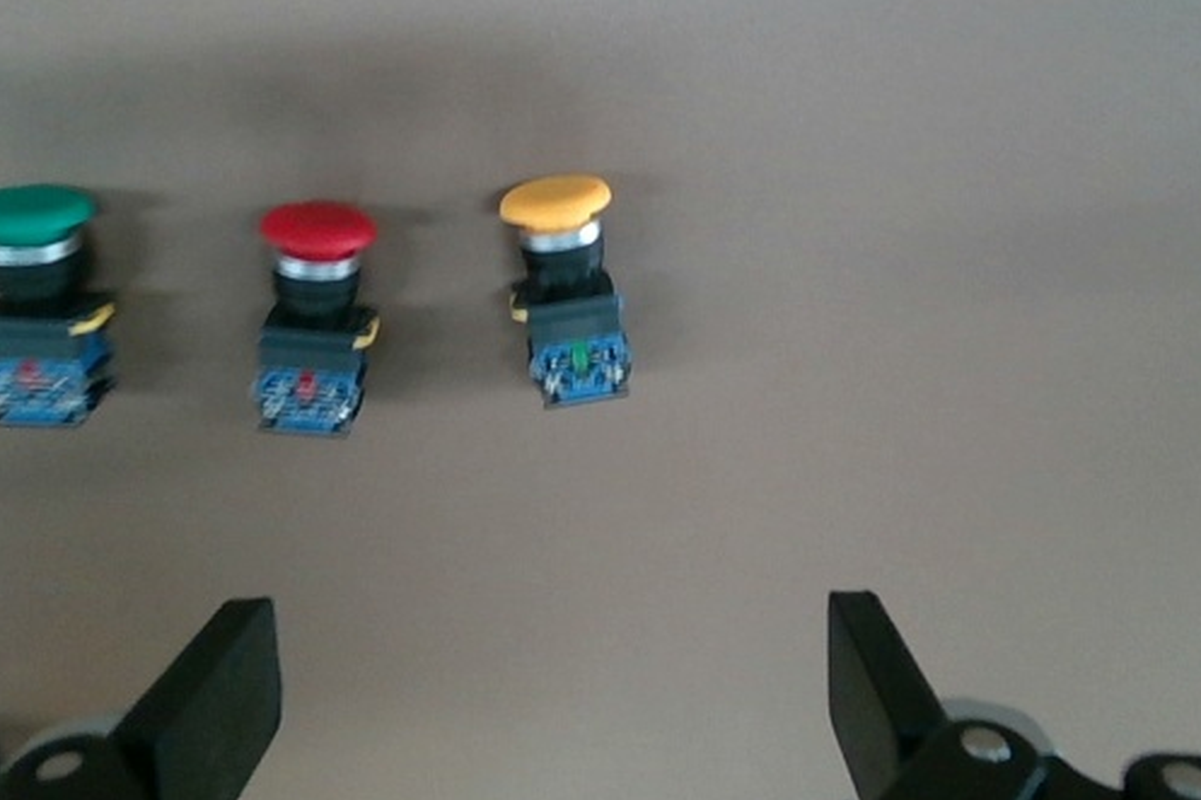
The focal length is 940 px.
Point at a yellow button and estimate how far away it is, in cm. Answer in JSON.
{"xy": [564, 204], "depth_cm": 32.4}
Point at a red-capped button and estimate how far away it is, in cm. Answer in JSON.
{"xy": [315, 230], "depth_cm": 31.8}
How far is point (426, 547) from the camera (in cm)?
38.5
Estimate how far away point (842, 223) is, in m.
0.361
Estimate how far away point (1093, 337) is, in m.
0.389
